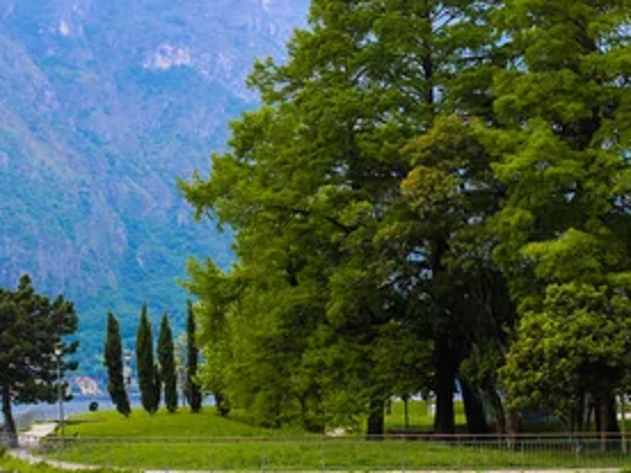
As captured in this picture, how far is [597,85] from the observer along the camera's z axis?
49190 millimetres

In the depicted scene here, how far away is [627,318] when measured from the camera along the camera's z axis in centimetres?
4356

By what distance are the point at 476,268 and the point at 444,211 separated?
2.50 m

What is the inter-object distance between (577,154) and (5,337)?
35187 mm

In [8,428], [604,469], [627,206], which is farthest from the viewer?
[8,428]

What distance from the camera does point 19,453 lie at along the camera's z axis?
192ft

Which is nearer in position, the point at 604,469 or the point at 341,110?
the point at 604,469

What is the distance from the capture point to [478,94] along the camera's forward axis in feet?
177

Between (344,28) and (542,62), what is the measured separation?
8.88 metres

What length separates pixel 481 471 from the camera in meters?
41.7

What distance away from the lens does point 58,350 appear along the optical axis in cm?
7285

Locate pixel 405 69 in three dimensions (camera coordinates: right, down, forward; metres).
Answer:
(3.73, -6.94, 54.67)

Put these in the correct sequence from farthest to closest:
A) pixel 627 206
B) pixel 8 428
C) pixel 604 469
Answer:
1. pixel 8 428
2. pixel 627 206
3. pixel 604 469

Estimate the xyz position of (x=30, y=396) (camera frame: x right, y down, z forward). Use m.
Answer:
(-15.65, 8.85, 71.05)

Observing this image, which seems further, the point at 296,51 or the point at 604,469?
the point at 296,51

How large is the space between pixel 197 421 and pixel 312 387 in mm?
16698

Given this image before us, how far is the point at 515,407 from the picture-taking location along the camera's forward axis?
45.8 meters

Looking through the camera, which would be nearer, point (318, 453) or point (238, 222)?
point (318, 453)

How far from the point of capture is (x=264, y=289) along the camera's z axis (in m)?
56.9

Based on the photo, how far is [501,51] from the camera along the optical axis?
52916mm

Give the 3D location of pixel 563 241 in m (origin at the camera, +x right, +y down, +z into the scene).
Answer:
(8.42, 0.13, 45.87)

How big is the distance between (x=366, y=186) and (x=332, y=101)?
12.7ft

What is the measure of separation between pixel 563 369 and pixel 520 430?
25.9 ft
